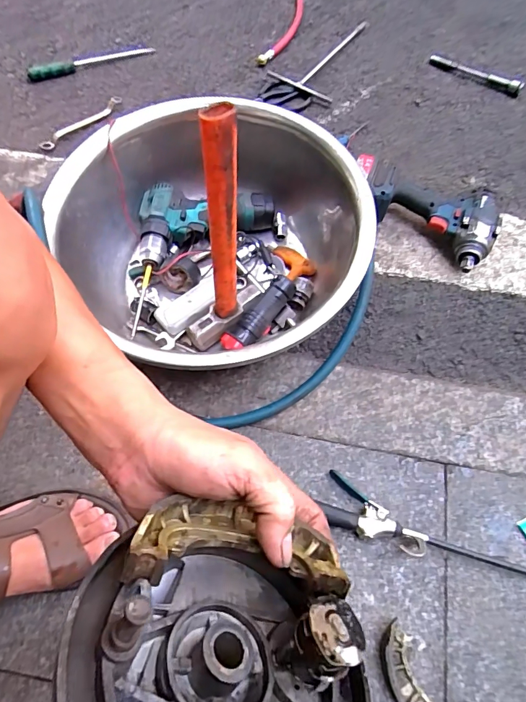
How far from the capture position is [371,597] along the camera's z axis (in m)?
0.475

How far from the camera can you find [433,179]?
752 millimetres

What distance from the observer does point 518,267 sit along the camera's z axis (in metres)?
0.662

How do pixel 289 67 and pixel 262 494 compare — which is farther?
pixel 289 67

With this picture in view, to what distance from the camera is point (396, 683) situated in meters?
0.421

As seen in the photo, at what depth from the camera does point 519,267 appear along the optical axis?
0.662m

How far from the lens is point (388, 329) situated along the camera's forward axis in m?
0.626

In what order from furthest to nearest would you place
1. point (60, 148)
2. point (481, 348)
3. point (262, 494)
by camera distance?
1. point (60, 148)
2. point (481, 348)
3. point (262, 494)

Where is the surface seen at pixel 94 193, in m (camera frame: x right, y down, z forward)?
(-0.239, -0.224, 0.602)

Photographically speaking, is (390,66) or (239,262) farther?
(390,66)

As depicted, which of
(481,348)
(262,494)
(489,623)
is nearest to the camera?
(262,494)

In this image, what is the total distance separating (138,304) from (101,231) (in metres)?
0.122

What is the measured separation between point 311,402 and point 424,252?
31.6 centimetres

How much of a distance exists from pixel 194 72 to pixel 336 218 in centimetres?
50.5

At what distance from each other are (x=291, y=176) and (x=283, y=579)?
0.586m

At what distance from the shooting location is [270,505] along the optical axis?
0.737 ft

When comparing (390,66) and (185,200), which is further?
(390,66)

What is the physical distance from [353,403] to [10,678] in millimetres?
484

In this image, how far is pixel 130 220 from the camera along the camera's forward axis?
2.176 feet

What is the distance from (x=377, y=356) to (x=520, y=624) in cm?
34.8

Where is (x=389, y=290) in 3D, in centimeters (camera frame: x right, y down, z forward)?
(19.5, -9.4, 65.0)

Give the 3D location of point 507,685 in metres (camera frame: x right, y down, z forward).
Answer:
(0.256, 0.349, 0.441)

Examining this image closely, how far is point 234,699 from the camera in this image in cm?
20.6
